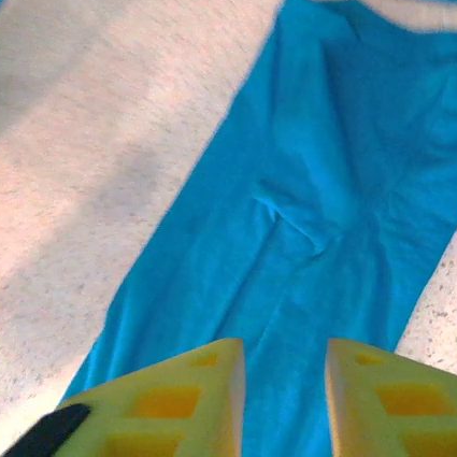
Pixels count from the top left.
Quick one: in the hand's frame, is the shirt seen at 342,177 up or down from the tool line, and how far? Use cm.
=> down by 6.7 cm
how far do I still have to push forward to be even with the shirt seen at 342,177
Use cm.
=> ~26.3 cm
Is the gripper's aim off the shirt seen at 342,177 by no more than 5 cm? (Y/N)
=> N
